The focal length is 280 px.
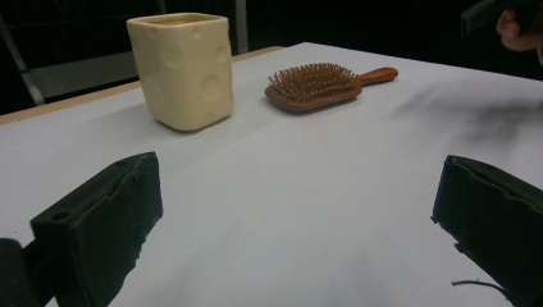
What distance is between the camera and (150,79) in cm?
28.9

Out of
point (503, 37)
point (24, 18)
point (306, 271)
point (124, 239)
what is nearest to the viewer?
point (124, 239)

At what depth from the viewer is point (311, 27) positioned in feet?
4.422

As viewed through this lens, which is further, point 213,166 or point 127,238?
point 213,166

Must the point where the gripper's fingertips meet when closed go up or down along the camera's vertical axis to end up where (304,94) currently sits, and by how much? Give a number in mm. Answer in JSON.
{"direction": "up", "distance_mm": 82}

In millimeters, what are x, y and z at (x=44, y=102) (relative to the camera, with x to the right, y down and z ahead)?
(-1136, -255, 1377)

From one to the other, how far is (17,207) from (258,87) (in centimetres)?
31.7

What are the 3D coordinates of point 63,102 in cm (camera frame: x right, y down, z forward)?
(-31.7, -7.7, 41.9)

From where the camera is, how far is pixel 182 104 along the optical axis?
0.931 ft

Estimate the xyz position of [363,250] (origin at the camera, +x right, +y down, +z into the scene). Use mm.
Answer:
(59, 62, 178)

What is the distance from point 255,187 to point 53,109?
0.354 m

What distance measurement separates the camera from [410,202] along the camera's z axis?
0.215 metres

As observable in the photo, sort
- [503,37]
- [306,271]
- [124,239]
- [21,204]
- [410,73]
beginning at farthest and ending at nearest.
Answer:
[410,73]
[503,37]
[21,204]
[306,271]
[124,239]

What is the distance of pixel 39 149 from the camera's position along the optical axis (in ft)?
0.928

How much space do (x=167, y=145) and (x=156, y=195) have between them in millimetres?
215

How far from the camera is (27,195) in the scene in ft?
0.731

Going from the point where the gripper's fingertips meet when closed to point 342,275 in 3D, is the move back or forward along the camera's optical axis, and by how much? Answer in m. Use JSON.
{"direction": "forward", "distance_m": 0.050}

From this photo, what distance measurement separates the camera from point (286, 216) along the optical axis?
8.01 inches

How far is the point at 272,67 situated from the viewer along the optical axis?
53.1 cm

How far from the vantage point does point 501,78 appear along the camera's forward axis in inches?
18.25

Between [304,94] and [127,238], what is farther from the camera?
[304,94]

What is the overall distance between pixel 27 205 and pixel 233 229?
0.163 metres

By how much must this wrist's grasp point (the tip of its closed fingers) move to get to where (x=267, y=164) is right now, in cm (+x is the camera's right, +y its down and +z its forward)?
(-1.4, 0.2, 14.6)

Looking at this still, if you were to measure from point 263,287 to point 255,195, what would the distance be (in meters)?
0.079

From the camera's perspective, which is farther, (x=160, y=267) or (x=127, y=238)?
(x=160, y=267)

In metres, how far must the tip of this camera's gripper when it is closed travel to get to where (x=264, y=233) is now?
0.091
